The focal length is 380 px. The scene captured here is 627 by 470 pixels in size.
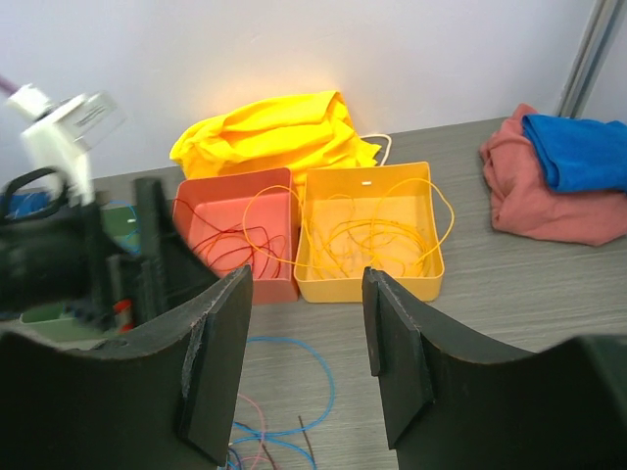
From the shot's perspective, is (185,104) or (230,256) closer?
(230,256)

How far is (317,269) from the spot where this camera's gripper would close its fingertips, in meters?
0.399

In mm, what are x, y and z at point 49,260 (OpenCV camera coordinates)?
(-153, 15, 219)

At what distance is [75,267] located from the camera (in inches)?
9.05

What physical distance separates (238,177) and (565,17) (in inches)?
21.75

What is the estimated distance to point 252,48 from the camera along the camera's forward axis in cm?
59.7

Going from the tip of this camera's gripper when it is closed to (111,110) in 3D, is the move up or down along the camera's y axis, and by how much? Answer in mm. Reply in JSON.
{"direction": "up", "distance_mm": 101}

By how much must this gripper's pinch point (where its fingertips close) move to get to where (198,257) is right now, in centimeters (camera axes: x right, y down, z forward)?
(-7.9, -0.2, 11.9)

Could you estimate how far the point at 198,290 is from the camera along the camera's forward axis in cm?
26.5

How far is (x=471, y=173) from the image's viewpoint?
0.624 m

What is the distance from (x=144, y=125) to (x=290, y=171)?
0.317 meters

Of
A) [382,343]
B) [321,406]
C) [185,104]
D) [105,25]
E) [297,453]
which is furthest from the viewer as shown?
[185,104]

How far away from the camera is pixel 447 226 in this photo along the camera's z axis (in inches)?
22.15

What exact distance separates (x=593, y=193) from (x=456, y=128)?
0.273 metres

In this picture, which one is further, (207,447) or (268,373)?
(268,373)

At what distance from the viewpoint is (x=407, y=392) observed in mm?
90

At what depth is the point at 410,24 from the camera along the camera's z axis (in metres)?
0.576

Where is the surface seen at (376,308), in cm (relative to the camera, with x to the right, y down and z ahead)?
(2.1, 2.5, 12.9)

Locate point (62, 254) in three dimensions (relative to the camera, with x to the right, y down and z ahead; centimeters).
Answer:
(-14.9, 1.2, 22.4)

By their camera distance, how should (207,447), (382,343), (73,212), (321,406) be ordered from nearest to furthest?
1. (207,447)
2. (382,343)
3. (73,212)
4. (321,406)

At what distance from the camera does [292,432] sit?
1.365 feet

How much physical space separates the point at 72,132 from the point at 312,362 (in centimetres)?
35.0

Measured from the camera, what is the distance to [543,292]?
0.473 m

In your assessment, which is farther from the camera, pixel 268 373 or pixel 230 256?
pixel 230 256

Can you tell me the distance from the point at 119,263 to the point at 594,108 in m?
0.737

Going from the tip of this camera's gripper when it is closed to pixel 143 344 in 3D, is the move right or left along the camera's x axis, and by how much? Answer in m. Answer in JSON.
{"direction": "left", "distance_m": 0.031}

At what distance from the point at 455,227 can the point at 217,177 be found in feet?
1.206
